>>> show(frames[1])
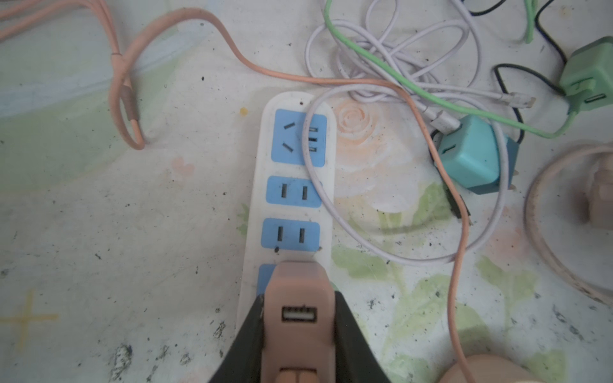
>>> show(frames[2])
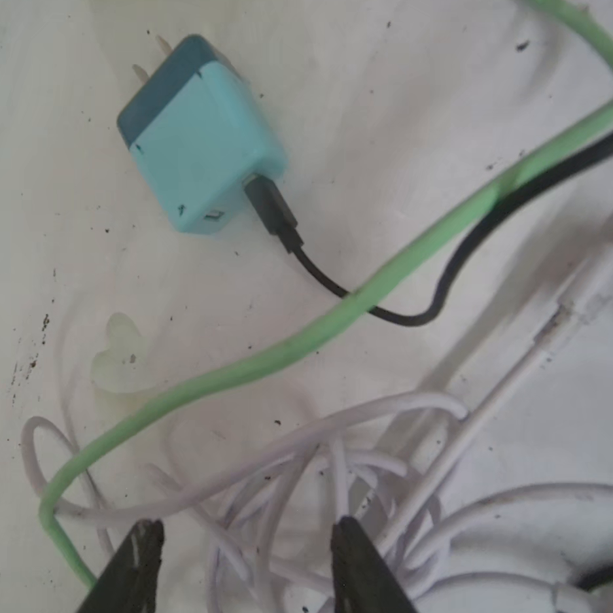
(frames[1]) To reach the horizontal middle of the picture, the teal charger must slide left.
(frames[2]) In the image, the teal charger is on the left.
